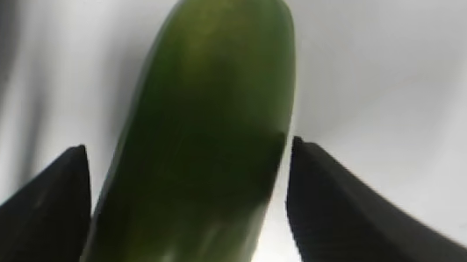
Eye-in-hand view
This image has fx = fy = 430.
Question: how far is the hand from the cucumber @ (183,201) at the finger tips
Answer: That's about 0.8 inches.

